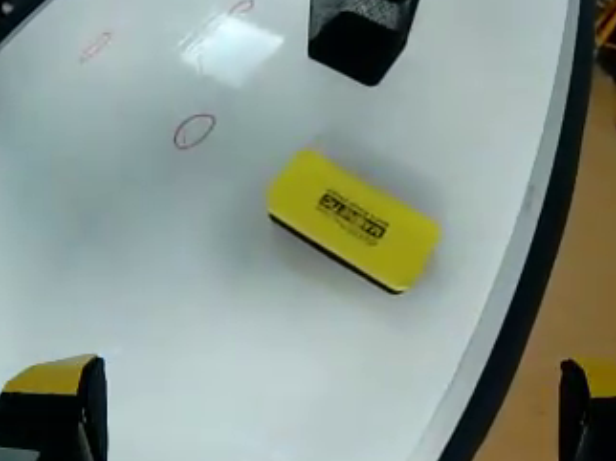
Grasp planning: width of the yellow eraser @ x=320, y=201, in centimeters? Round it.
5 centimeters, roughly.

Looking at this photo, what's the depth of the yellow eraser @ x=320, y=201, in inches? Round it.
Around 10 inches.

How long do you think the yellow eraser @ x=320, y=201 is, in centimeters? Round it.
I'd put the yellow eraser @ x=320, y=201 at 11 centimeters.

